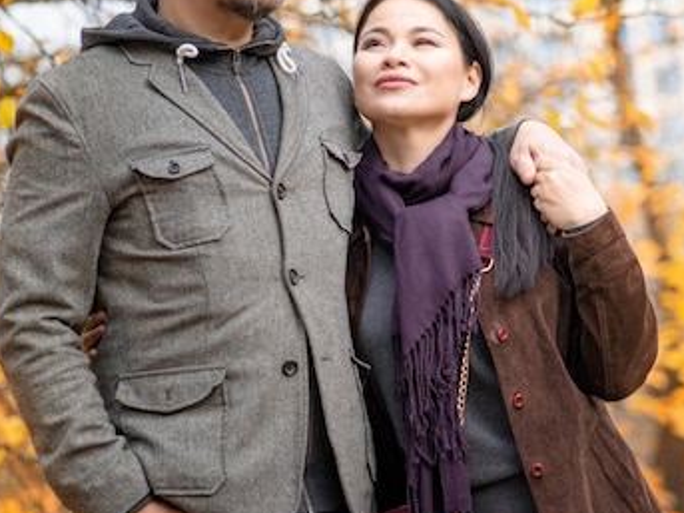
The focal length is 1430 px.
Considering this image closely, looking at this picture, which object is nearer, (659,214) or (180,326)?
(180,326)

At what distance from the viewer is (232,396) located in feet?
7.94

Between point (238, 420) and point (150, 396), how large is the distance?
0.49 feet

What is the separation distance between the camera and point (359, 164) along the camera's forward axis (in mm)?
2776

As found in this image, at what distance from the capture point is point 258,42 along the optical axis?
2.64 meters

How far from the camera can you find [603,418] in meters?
2.75

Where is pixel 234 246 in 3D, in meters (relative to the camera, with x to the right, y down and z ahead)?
(-0.18, -0.02, 2.45)

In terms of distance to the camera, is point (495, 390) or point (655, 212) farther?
point (655, 212)

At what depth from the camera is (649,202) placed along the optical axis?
8.21 meters

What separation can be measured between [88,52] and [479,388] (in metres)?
0.94

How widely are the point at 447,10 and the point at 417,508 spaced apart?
3.18ft

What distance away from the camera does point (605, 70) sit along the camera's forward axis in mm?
6189

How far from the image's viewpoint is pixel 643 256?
7.00 metres

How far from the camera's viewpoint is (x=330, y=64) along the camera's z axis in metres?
2.88

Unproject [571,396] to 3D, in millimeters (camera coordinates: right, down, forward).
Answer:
(423, 258, 2632)

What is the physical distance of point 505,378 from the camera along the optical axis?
2612 millimetres

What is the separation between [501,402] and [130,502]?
0.74 metres

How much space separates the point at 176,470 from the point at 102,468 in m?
0.12

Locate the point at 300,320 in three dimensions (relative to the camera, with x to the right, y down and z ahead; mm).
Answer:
(-71, 109, 2479)

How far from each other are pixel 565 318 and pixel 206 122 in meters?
0.78
